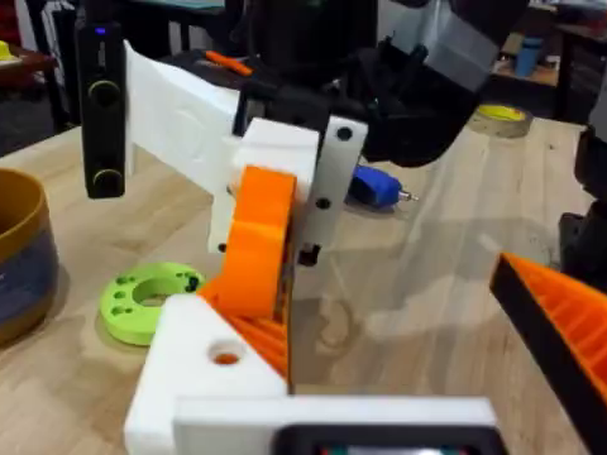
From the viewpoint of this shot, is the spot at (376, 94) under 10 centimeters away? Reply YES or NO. NO
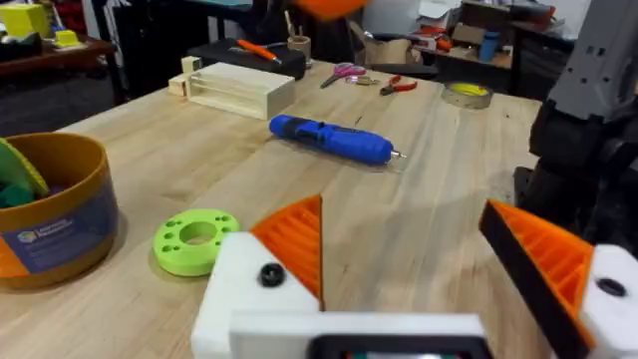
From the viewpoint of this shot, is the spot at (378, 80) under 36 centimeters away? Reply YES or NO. NO
